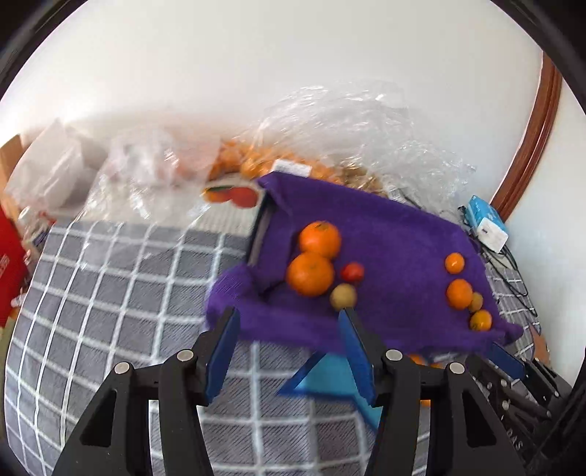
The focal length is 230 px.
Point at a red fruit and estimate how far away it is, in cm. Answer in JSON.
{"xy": [352, 273], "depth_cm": 21.3}
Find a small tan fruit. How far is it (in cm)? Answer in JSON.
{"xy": [342, 296], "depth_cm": 19.1}
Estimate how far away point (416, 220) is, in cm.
30.6
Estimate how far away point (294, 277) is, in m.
0.19
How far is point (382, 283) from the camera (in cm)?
23.3
